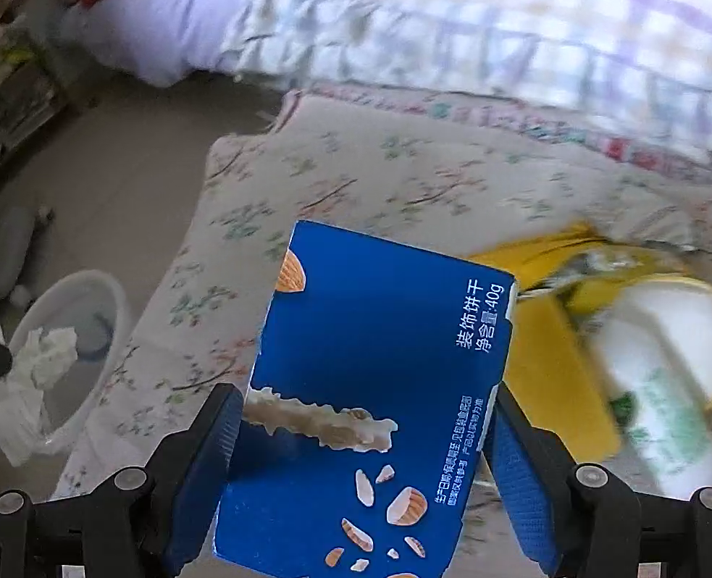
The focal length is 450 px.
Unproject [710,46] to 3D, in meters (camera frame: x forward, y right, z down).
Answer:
(0.201, 0.246, -0.166)

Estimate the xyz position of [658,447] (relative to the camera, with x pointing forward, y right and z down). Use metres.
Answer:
(0.167, 0.143, 0.077)

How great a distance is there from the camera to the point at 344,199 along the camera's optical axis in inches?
13.53

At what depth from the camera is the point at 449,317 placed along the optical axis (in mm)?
105

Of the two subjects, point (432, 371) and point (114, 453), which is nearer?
point (432, 371)

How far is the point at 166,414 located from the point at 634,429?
27.8 centimetres

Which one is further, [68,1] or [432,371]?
[68,1]

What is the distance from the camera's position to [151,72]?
99.3cm

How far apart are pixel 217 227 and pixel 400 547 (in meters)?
0.319

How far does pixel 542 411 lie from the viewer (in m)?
0.177

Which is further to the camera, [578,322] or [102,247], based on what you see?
[102,247]

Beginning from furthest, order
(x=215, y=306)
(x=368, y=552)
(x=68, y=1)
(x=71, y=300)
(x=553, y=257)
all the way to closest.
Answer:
(x=68, y=1)
(x=71, y=300)
(x=215, y=306)
(x=553, y=257)
(x=368, y=552)

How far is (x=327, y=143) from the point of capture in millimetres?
382

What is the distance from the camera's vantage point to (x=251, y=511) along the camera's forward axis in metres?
0.097

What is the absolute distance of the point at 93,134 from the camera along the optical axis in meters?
1.248

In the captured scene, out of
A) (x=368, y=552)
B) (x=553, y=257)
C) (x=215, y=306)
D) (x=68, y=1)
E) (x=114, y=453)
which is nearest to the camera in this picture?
(x=368, y=552)

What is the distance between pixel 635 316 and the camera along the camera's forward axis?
7.51 inches

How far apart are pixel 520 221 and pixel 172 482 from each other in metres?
0.286

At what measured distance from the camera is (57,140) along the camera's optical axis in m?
1.335

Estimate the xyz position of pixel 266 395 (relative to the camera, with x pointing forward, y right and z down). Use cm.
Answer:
(10.4, -2.2, 2.6)

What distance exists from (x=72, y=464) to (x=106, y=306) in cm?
20.4

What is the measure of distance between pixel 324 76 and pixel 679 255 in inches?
16.02
